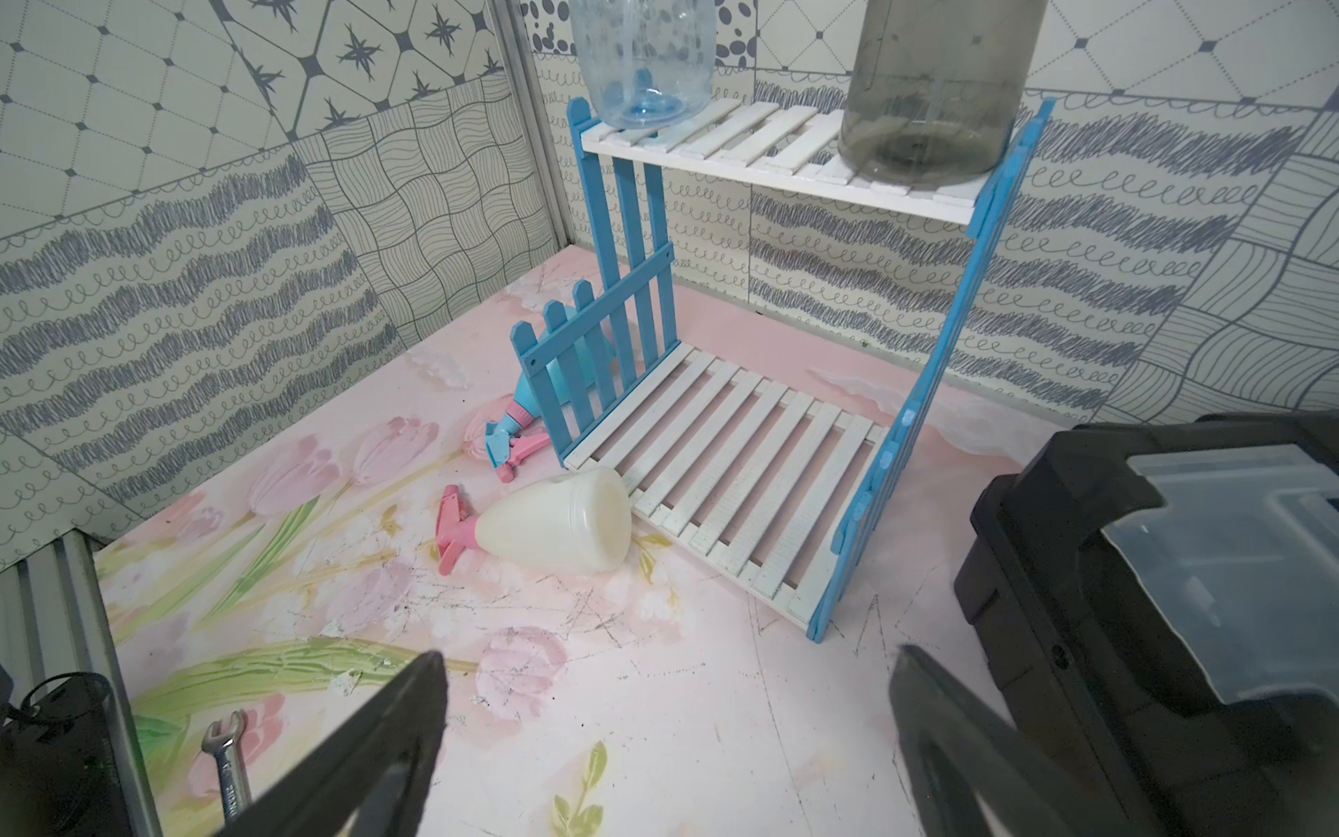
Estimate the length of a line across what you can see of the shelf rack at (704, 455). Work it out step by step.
True size ≈ 29.9 cm
Edge pixels: (592, 231), (942, 374)
Apparent size = √((942 − 592)² + (374 − 231)²) = 378 px
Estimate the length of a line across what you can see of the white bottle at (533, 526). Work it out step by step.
True size ≈ 6.7 cm
Edge pixels: (531, 485), (537, 569)
Apparent size = √((537 − 531)² + (569 − 485)²) = 84 px
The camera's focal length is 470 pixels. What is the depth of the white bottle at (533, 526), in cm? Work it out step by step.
Depth = focal length × true size ÷ apparent size = 470 × 6.7 ÷ 84 = 37.5 cm
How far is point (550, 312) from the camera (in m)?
0.407
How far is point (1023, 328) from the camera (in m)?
0.478
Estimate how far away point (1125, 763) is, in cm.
21.3
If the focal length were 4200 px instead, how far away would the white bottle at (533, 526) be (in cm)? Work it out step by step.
Depth = focal length × true size ÷ apparent size = 4200 × 6.7 ÷ 84 = 335.0 cm
